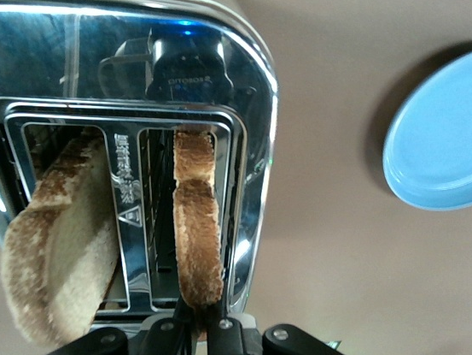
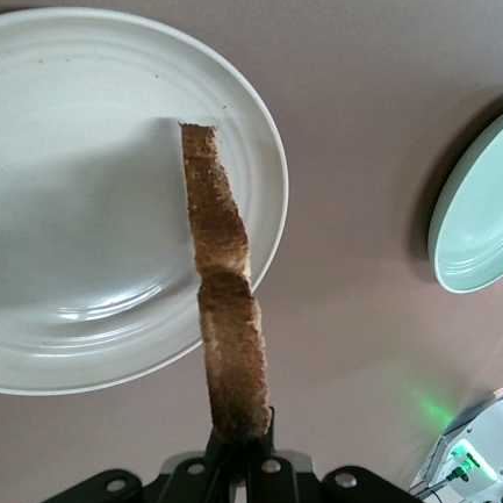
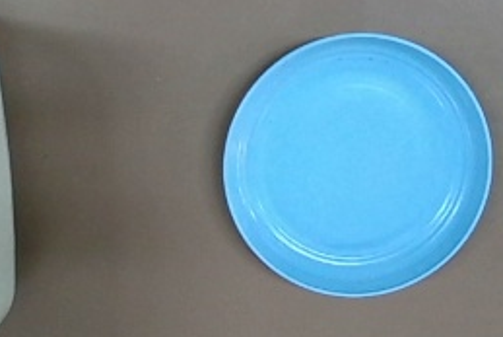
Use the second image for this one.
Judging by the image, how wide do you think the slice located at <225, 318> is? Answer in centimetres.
Roughly 1.5 centimeters.

